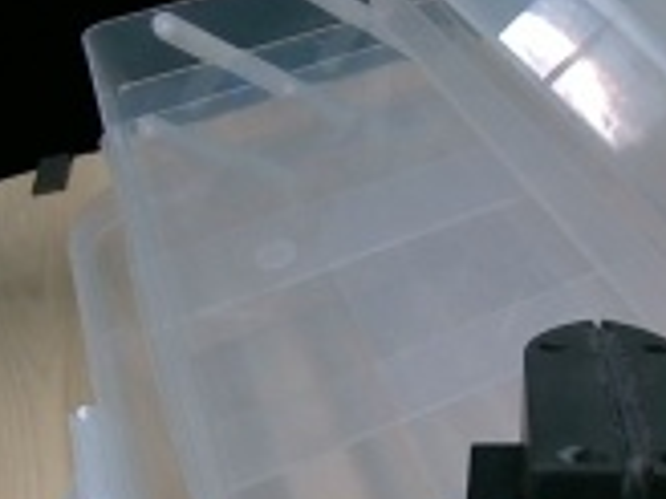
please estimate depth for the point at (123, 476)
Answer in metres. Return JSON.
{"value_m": 0.290}
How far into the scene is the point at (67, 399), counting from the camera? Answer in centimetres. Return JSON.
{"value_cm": 47.3}
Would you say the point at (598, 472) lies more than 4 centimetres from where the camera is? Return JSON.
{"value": true}
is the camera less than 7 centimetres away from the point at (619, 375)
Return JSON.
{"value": false}
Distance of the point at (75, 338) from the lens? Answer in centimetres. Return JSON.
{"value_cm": 51.2}
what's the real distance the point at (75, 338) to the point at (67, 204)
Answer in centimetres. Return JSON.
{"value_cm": 14.3}
